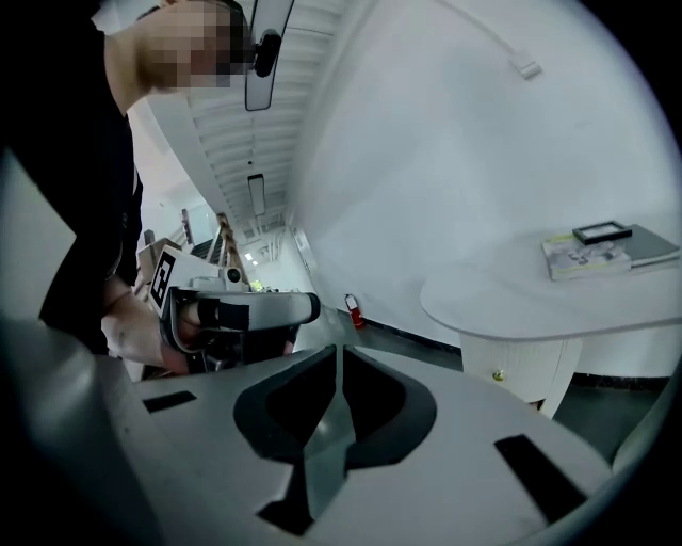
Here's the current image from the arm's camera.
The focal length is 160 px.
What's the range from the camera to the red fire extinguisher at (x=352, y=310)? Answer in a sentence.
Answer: The depth is 188 cm.
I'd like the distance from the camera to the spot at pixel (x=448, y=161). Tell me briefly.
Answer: Depth: 57 cm.
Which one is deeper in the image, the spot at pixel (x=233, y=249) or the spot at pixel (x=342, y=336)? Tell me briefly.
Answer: Probably the spot at pixel (x=233, y=249).
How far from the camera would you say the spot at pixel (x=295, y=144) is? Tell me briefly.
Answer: Estimated at 177 cm.
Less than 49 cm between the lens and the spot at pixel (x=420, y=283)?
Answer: No
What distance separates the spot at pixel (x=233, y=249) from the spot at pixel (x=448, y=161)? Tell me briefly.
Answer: Best guess: 285 cm.
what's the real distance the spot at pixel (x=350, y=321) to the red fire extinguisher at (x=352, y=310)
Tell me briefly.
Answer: roughly 50 cm
